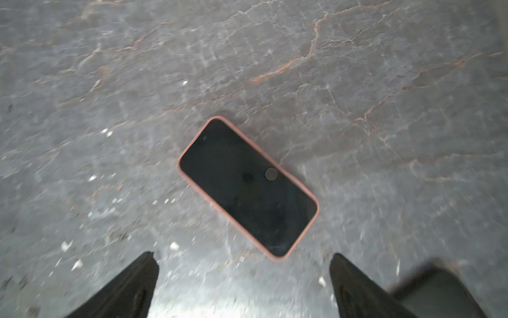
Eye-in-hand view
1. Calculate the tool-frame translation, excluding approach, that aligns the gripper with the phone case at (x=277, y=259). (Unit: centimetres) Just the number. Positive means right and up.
(+3.3, -7.9)
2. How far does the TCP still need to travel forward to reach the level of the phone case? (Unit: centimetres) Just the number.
5.9
